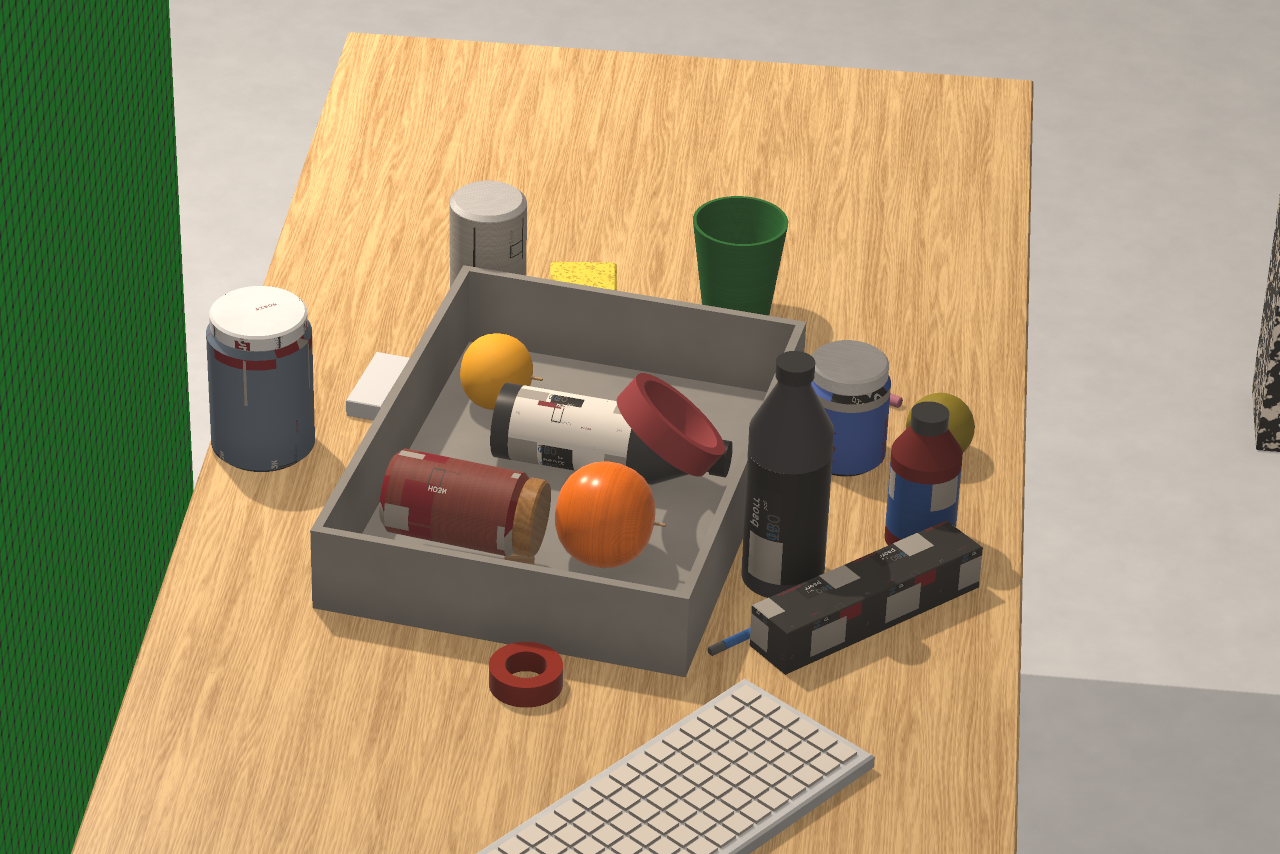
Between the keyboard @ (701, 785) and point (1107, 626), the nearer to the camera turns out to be the keyboard @ (701, 785).
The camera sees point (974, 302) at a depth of 11 ft.
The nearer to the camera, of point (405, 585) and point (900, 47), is point (405, 585).
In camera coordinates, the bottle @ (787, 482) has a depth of 9 ft.
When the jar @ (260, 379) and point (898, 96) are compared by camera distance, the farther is point (898, 96).
